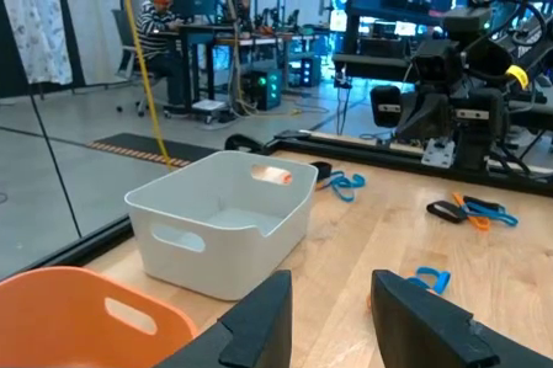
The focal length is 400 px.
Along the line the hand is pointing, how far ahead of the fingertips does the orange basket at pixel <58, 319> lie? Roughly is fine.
14 centimeters forward.
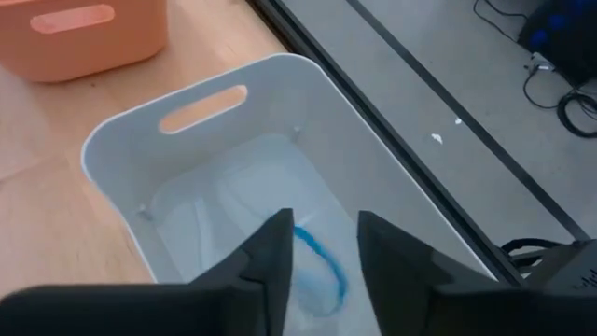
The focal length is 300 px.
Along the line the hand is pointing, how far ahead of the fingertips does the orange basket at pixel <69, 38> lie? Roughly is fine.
13 centimeters forward.
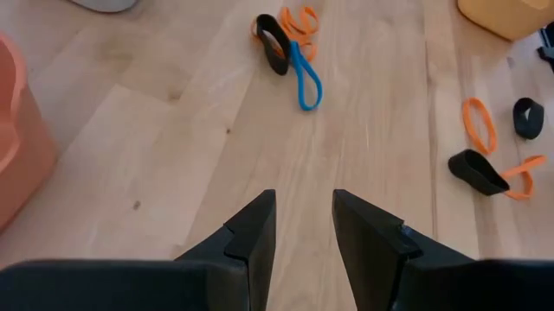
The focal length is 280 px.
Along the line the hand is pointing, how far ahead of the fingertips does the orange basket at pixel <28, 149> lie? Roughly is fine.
3 centimeters forward.
